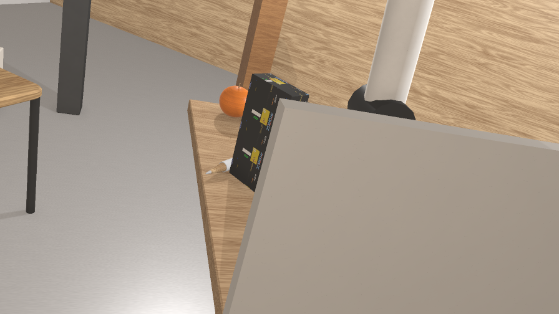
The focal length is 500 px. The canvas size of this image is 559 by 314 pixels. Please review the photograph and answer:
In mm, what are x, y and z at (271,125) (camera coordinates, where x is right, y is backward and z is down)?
(-13, -753, -47)

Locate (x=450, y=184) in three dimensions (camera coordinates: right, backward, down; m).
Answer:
(0.159, -0.464, 0.026)

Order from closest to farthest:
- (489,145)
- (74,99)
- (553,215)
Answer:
1. (489,145)
2. (553,215)
3. (74,99)

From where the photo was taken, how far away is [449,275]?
52.3 cm

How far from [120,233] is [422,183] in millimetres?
1486

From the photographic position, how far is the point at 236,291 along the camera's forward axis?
47.1cm

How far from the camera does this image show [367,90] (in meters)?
0.957

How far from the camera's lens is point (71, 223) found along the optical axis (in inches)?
68.19

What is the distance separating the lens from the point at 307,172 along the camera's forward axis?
0.424 meters

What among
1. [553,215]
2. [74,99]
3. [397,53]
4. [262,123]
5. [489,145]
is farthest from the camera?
[74,99]

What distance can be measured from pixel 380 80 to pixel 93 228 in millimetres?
1227

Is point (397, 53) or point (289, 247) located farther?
point (397, 53)

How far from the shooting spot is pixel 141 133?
2.482m

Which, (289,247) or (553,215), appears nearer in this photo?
(289,247)

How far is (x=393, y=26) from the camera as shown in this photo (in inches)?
34.67

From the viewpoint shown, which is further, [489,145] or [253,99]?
[253,99]

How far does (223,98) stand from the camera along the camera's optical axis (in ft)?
3.383

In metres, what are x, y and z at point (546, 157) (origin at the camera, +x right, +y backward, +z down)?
(0.253, -0.474, 0.001)

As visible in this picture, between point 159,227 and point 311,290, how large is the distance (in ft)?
4.706

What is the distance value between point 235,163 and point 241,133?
55 mm

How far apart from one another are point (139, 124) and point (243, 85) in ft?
1.894

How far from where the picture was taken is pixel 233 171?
0.832m

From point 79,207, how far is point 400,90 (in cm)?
134.4
